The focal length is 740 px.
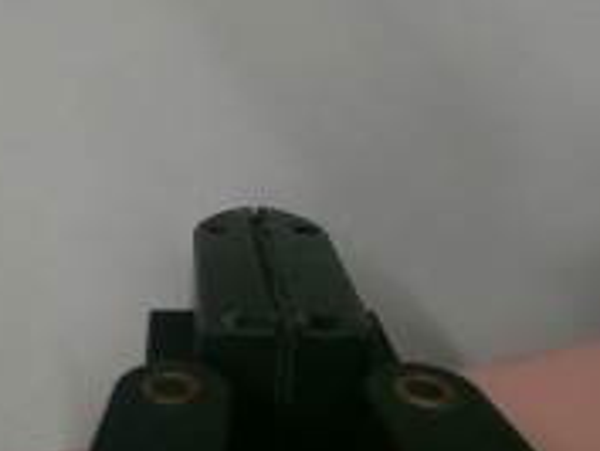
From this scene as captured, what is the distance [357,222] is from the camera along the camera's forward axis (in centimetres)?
13.5

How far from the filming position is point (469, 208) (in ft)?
0.448

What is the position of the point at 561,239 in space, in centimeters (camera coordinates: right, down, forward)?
(4.4, 0.2, 13.6)

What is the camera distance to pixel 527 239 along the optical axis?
0.445 feet

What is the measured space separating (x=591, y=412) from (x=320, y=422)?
0.147 feet

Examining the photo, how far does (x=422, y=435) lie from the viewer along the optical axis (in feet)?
0.217

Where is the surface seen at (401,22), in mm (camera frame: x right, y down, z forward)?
(19, -39, 147)

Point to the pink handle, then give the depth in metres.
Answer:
[581, 408], 0.103 metres

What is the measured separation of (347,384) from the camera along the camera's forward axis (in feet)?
0.251

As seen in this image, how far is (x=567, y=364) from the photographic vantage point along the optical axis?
0.106 metres

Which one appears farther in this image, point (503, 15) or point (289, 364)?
point (503, 15)

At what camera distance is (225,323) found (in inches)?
3.02

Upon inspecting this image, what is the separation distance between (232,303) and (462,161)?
0.235 ft

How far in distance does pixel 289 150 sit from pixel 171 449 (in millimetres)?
85

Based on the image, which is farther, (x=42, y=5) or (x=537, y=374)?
(x=42, y=5)

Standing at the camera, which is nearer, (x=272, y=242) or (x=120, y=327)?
(x=272, y=242)

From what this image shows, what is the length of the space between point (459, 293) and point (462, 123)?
3.2 cm

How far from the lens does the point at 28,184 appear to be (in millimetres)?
134
